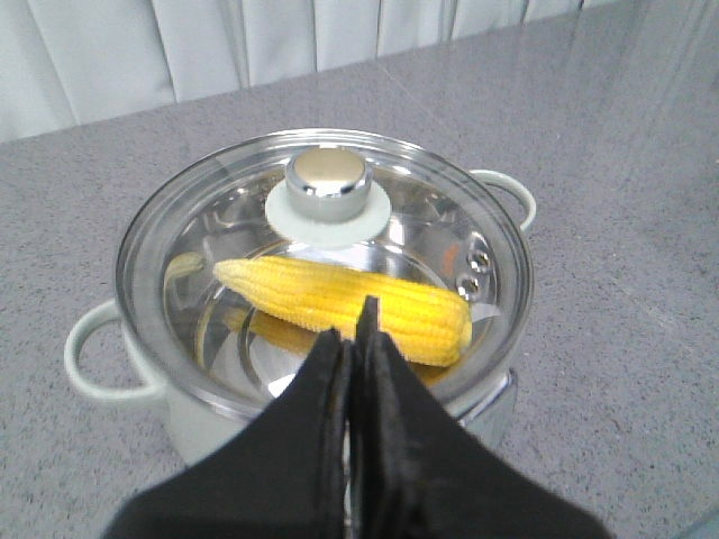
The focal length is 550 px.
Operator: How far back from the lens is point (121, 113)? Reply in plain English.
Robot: It's about 67.7 cm away.
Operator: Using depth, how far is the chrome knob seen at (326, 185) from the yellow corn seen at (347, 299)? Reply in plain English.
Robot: I'd say 10.2 cm.
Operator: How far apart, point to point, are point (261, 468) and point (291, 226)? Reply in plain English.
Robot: Approximately 23.2 cm.
